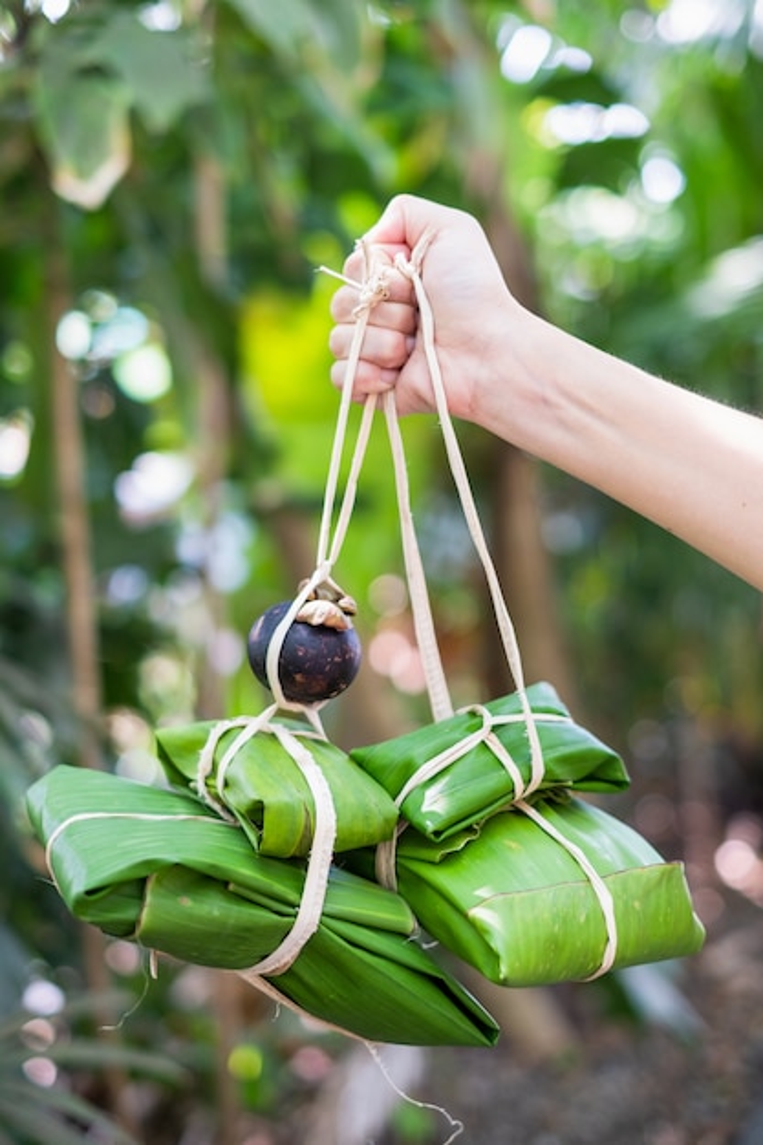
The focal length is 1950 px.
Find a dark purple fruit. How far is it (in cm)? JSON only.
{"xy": [306, 655], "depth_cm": 99.8}
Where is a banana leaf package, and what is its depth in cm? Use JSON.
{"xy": [244, 909], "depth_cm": 95.5}
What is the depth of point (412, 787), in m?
1.020
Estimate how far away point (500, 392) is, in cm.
109.7
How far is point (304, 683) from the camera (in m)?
1.000
